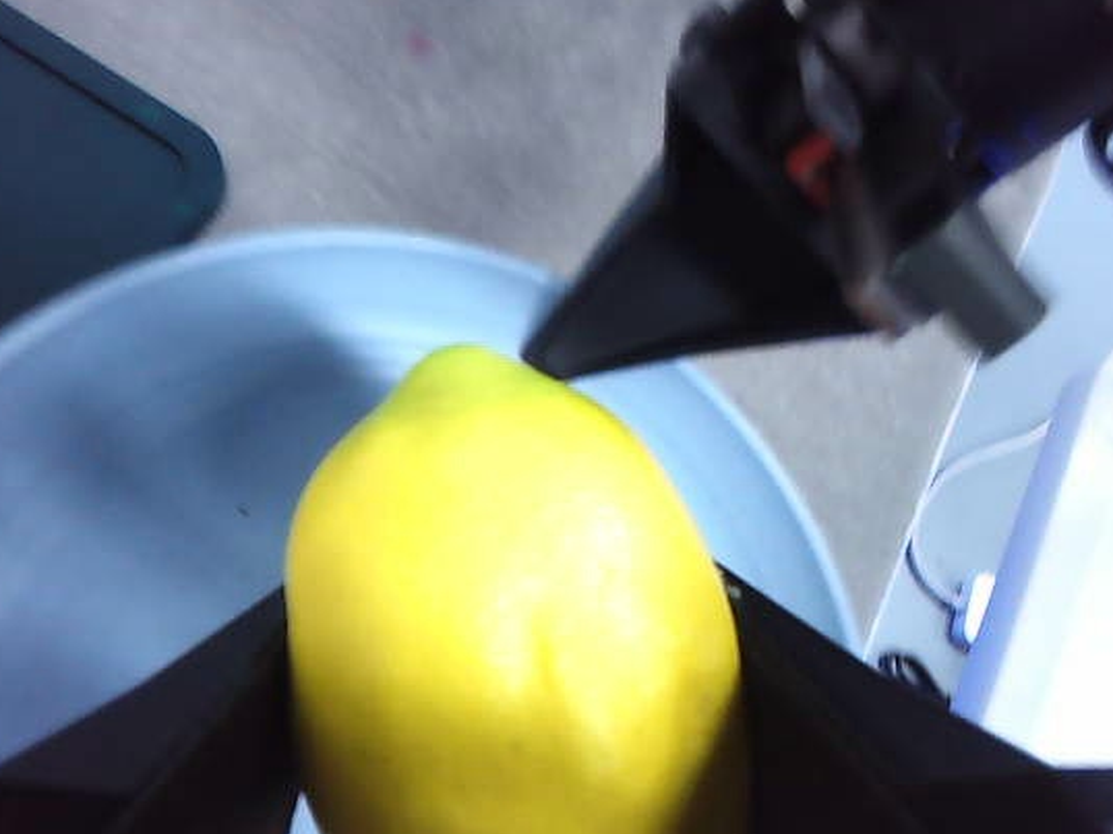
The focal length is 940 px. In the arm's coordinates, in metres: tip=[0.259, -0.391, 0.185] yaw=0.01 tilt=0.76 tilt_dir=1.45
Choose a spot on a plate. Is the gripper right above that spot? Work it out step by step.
Plate: pixel (87, 508)
Spot straight below the gripper: (513, 594)
Error right in the image ≈ -0.094 m
Error up in the image ≈ 0.041 m
Image right, in the arm's axes = (cos(yaw), sin(yaw)) = (cos(0.01), sin(0.01)) = (1.000, 0.010)
Image up, in the arm's axes = (-sin(yaw), cos(yaw)) = (-0.010, 1.000)
Move = error right × image right + error up × image up = -0.094 × (1.000, 0.010) + 0.041 × (-0.010, 1.000) = (-0.094, 0.040) m
Target = tip + move = (0.259, -0.391) + (-0.094, 0.040) = (0.165, -0.351) m
Length of the move = √((-0.094)² + 0.040²) = 0.102 m
Lined up (within 0.02 m)? 0.102 ≥ 0.02, so no
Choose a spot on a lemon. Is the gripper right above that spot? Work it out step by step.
Lemon: pixel (512, 632)
Spot straight below the gripper: (513, 594)
Error right in the image ≈ -0.005 m
Error up in the image ≈ -0.012 m
Image right, in the arm's axes = (cos(yaw), sin(yaw)) = (cos(0.01), sin(0.01)) = (1.000, 0.010)
Image up, in the arm's axes = (-sin(yaw), cos(yaw)) = (-0.010, 1.000)
Move = error right × image right + error up × image up = -0.005 × (1.000, 0.010) + (-0.012) × (-0.010, 1.000) = (-0.005, -0.012) m
Target = tip + move = (0.259, -0.391) + (-0.005, -0.012) = (0.254, -0.403) m
Length of the move = √((-0.005)² + (-0.012)²) = 0.013 m
Lined up (within 0.02 m)? 0.013 < 0.02, so yes
